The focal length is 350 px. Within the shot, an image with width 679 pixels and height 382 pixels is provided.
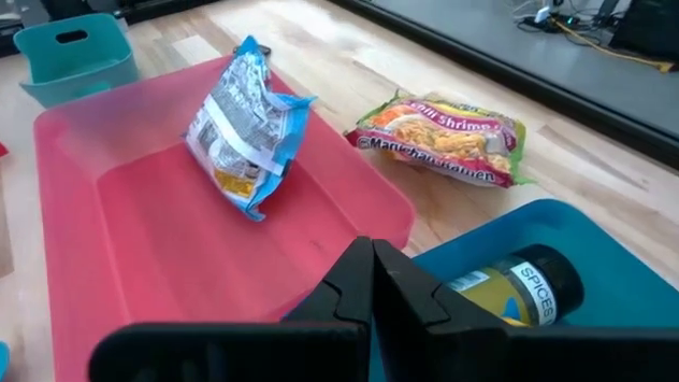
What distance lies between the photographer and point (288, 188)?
30.9cm

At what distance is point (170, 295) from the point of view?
243mm

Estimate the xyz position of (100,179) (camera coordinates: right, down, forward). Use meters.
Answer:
(-0.220, -0.011, 0.320)

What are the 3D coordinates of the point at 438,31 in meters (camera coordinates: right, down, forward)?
(0.135, -0.216, 0.476)

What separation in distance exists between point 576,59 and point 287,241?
2685 millimetres

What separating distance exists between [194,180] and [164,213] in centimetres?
4.1

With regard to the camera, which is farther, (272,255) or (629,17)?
(629,17)

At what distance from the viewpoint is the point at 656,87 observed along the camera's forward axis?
6.598ft

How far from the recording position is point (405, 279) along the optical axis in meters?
0.07

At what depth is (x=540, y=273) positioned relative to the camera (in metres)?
0.20

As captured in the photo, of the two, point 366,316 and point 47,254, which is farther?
point 47,254

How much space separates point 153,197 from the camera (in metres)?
0.30

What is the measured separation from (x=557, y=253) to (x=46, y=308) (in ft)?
1.10

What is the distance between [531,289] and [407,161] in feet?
0.47

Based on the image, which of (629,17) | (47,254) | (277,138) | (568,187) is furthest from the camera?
(629,17)

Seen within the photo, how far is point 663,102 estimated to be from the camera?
191.1cm

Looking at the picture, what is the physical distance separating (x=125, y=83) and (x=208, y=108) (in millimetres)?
135

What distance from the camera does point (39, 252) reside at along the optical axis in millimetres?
268

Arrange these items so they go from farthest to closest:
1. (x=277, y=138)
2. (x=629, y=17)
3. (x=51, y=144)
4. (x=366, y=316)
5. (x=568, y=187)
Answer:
(x=629, y=17) → (x=568, y=187) → (x=51, y=144) → (x=277, y=138) → (x=366, y=316)

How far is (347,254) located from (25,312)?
270mm

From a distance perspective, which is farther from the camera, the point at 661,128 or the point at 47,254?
the point at 661,128

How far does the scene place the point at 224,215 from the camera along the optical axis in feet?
0.95

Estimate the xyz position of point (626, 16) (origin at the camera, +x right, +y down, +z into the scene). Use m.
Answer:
(1.841, -1.114, 2.232)
